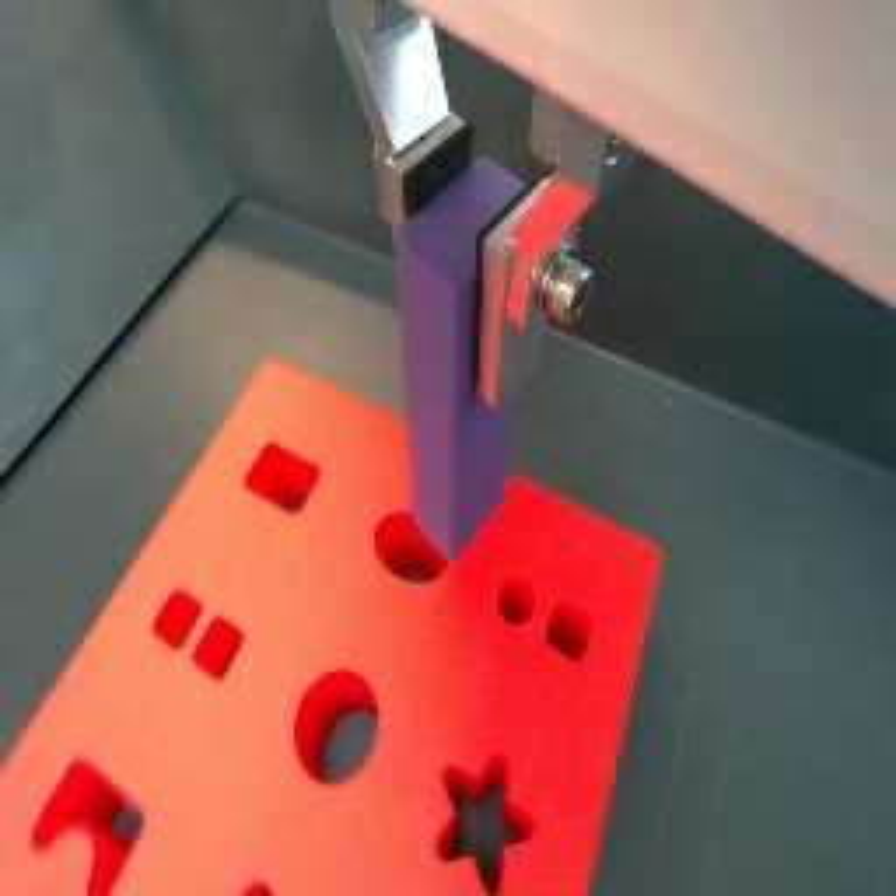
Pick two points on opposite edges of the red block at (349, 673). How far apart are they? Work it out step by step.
Physical size ≈ 23.8 cm
Edges: (98, 620), (622, 731)
Size in the image = √((622 − 98)² + (731 − 620)²) = 536 px
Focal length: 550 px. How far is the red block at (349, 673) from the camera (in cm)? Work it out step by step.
Depth = focal length × physical size / size in the image = 550 × 23.8 / 536 = 24.4 cm
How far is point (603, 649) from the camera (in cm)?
23.6
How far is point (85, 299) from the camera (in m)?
0.39
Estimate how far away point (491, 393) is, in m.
0.14
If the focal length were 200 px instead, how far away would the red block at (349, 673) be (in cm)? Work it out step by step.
Depth = focal length × physical size / size in the image = 200 × 23.8 / 536 = 8.9 cm
